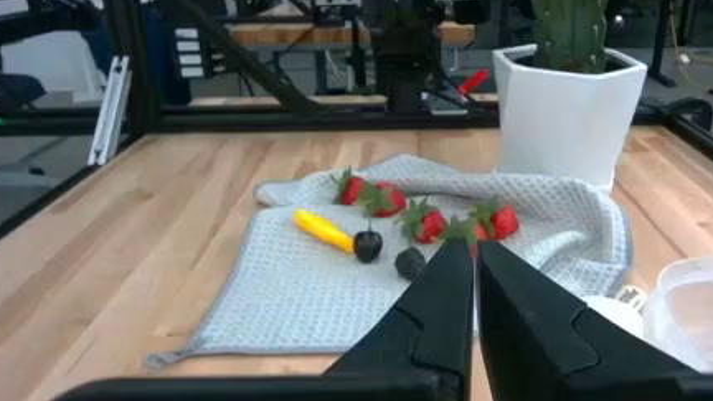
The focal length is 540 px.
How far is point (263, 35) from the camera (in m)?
1.636
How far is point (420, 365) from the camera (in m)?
0.060
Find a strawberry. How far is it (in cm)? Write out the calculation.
Location: (424, 221)
Edges: (407, 239), (434, 207)
Size in the image = sqrt((434 - 407)^2 + (239 - 207)^2) = 42 px
Actual size ≈ 3.5 cm
Depth = focal length * actual size / size in the image = 540 * 3.5 / 42 = 45.0 cm
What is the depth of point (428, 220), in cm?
45.2
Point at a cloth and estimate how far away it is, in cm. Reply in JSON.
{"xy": [307, 297], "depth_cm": 38.8}
